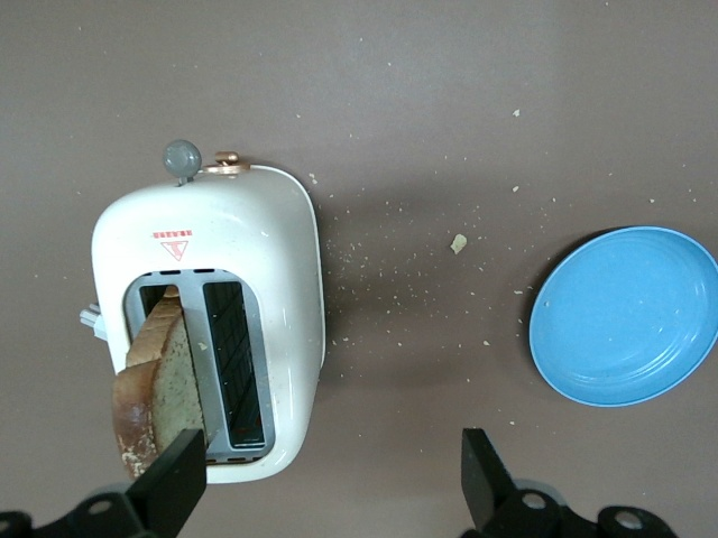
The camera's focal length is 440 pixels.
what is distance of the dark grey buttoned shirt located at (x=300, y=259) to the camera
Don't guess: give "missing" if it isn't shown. missing
